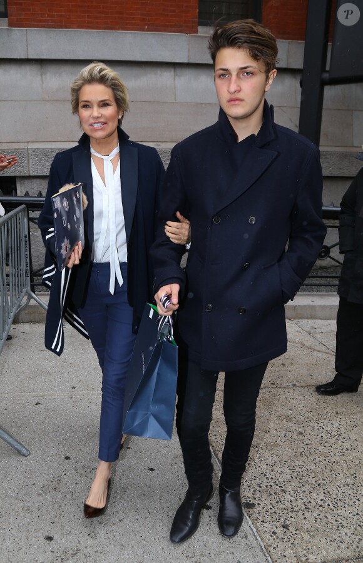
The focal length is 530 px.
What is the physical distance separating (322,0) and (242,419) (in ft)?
16.4

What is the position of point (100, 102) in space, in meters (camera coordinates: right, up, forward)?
(-0.41, 0.90, 2.66)

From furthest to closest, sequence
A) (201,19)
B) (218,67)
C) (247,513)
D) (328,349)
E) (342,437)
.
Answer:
(201,19)
(328,349)
(342,437)
(247,513)
(218,67)

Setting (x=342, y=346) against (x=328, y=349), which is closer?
(x=342, y=346)

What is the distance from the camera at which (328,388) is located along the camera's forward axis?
4.05 meters

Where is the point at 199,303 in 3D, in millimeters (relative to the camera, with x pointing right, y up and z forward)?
(80, -98, 2297)

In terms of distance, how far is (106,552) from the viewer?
2398 millimetres

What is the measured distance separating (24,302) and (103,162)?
9.72ft

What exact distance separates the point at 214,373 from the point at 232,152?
3.22 feet

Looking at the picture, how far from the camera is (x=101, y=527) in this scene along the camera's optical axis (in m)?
2.57

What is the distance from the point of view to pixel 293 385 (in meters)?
4.21

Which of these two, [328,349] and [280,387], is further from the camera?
[328,349]

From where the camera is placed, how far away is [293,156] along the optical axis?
215 centimetres

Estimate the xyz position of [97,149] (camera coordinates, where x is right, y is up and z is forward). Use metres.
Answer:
(-0.44, 0.70, 2.79)

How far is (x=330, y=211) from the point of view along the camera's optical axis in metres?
5.74

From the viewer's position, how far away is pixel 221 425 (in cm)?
353

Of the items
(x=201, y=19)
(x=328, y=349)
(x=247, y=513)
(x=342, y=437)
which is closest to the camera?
(x=247, y=513)

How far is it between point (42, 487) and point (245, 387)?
51.8 inches

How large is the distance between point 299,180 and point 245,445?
1.27 meters

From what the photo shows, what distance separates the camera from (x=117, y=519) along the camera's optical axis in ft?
8.63

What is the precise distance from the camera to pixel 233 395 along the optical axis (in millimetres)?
2426

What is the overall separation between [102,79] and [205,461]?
6.38 feet

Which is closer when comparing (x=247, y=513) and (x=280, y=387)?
(x=247, y=513)
